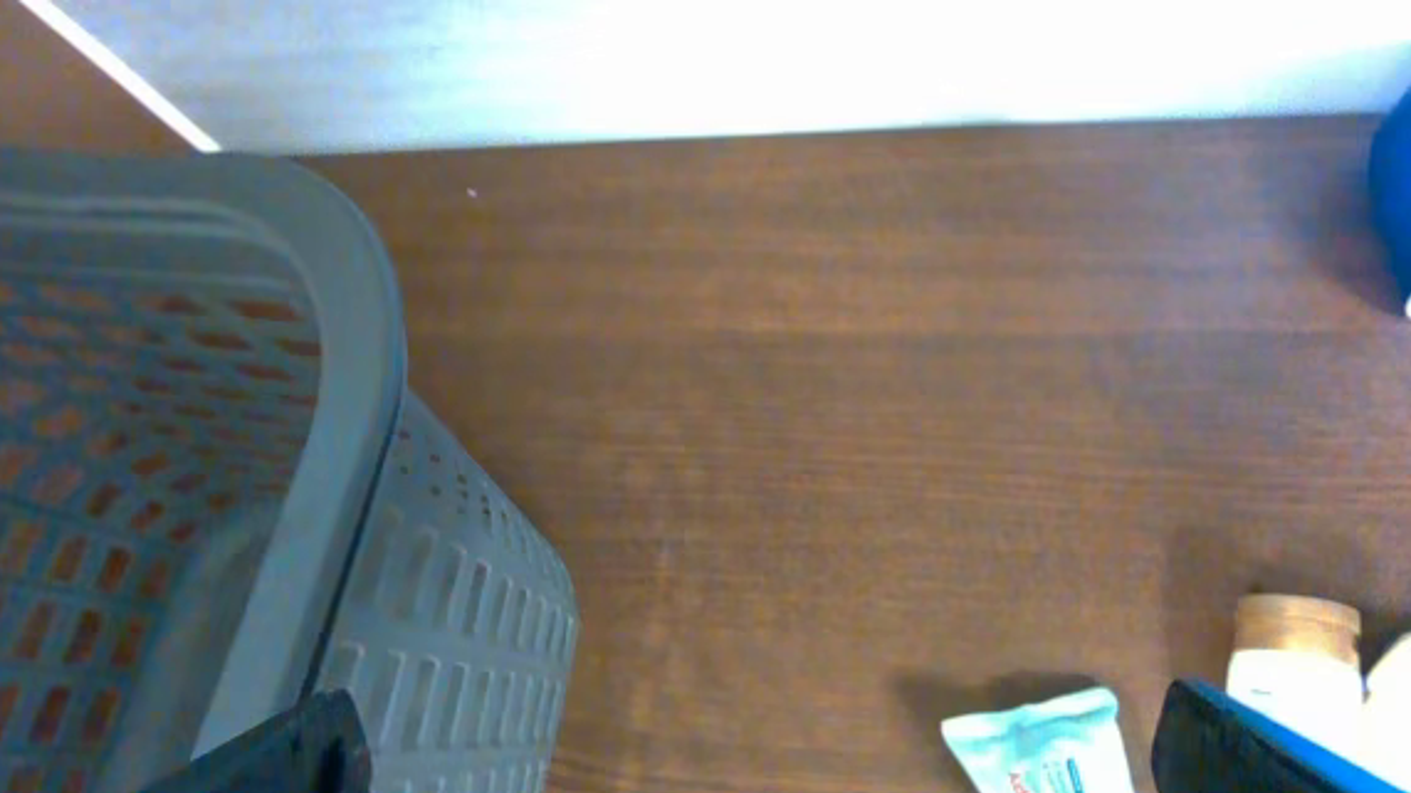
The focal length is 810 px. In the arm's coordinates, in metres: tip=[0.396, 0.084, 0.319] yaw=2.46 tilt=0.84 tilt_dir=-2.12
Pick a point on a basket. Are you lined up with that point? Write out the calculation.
Basket: at (161, 319)
Where the gripper would land if lowered straight down: (856, 758)
Gap right in the image ≈ -0.224 m
Gap up in the image ≈ 0.134 m
Image right, in the arm's axes = (cos(yaw), sin(yaw)) = (cos(2.46), sin(2.46)) = (-0.777, 0.630)
Image up, in the arm's axes = (-sin(yaw), cos(yaw)) = (-0.630, -0.777)
Move = gap right * image right + gap up * image up = -0.224 * (-0.777, 0.630) + 0.134 * (-0.630, -0.777) = (0.090, -0.245) m
Target = tip + move = (0.396, 0.084) + (0.090, -0.245) = (0.486, -0.161) m
Length of the move = sqrt(0.090^2 + (-0.245)^2) = 0.261 m
Lined up (within 0.02 m)? 0.261 >= 0.02, so no
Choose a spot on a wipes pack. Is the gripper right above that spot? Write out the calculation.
Wipes pack: at (1041, 752)
Where the gripper would land if lowered straight down: (856, 758)
Gap right in the image ≈ 0.084 m
Gap up in the image ≈ 0.003 m
Image right, in the arm's axes = (cos(yaw), sin(yaw)) = (cos(2.46), sin(2.46)) = (-0.777, 0.630)
Image up, in the arm's axes = (-sin(yaw), cos(yaw)) = (-0.630, -0.777)
Move = gap right * image right + gap up * image up = 0.084 * (-0.777, 0.630) + 0.003 * (-0.630, -0.777) = (-0.067, 0.051) m
Target = tip + move = (0.396, 0.084) + (-0.067, 0.051) = (0.329, 0.135) m
Length of the move = sqrt((-0.067)^2 + 0.051^2) = 0.084 m
Lined up (within 0.02 m)? 0.084 >= 0.02, so no
